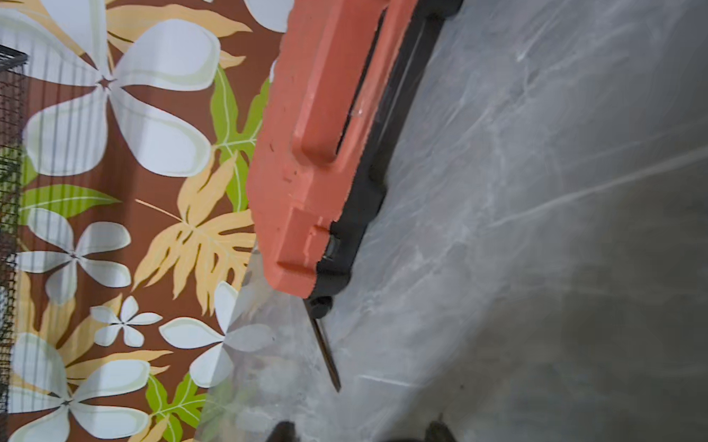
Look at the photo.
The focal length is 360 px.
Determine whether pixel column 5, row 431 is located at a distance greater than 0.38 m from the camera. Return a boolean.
True
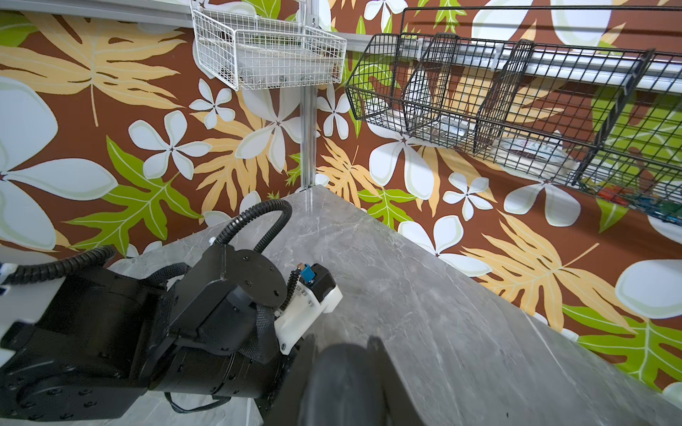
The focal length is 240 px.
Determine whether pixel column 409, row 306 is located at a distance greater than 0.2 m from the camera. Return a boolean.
True
